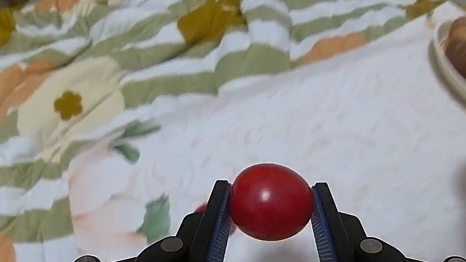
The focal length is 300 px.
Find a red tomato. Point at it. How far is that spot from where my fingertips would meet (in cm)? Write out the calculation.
Where the fingertips would meet: pixel (272, 192), depth ≈ 13.1 cm
Red tomato: pixel (270, 203), depth ≈ 10.1 cm
Ahead = object depth - fingertip depth = 10.1 - 13.1 = -3.0 cm
Right of the fingertips ≈ -0.1 cm
Down from the fingertips ≈ -0.4 cm
Distance = √(ahead² + right² + down²) = √((-3.0)² + (-0.1)² + (-0.4)²) = 3.0 cm
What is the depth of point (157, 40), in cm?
63.0
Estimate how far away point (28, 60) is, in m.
0.56
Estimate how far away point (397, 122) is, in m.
0.30
